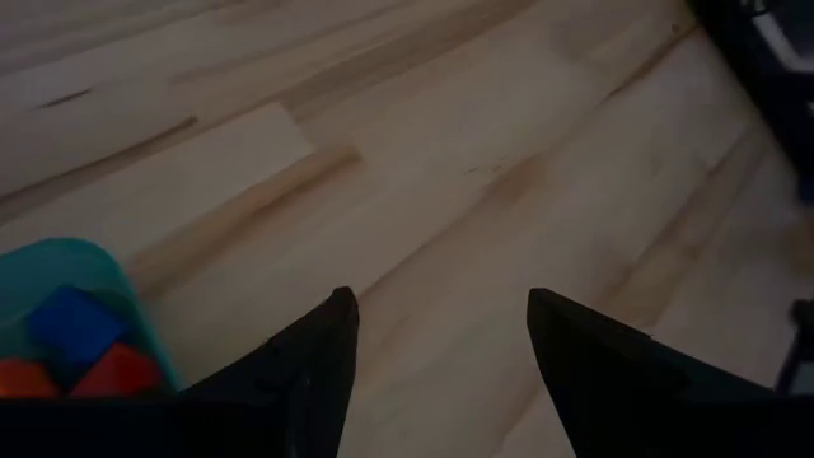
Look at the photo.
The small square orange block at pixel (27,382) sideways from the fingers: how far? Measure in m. 0.156m left, approximately.
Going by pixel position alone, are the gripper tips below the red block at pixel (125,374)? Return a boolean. False.
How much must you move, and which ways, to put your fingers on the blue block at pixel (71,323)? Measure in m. I'd say 0.154m left, 0.040m down and 0.053m forward.
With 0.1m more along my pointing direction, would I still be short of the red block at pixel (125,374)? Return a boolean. False
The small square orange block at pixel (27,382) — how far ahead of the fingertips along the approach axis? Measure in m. 0.030m along the approach axis.
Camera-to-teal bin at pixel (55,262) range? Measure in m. Roughly 0.162m from the viewpoint.
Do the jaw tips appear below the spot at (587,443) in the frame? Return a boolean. False.
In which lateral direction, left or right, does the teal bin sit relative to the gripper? I'd say left.
